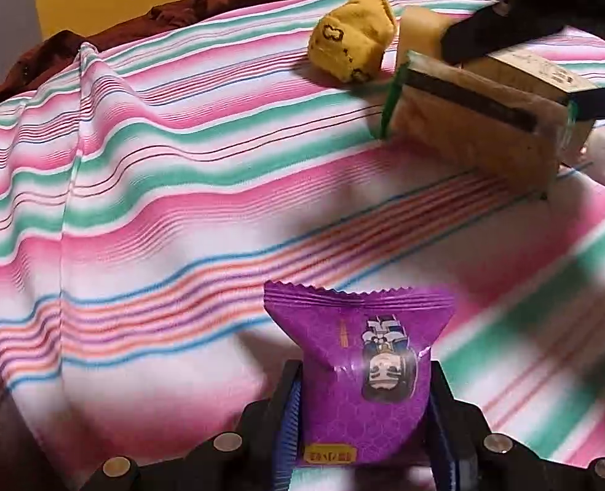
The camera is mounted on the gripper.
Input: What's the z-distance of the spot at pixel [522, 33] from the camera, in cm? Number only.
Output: 9.4
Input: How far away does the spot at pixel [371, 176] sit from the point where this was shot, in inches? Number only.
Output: 7.6
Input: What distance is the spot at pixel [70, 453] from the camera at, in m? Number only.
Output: 0.102
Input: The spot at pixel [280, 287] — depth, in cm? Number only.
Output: 11.1
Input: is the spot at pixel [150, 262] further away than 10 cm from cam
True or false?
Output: True.
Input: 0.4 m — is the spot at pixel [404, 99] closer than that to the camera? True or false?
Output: True.
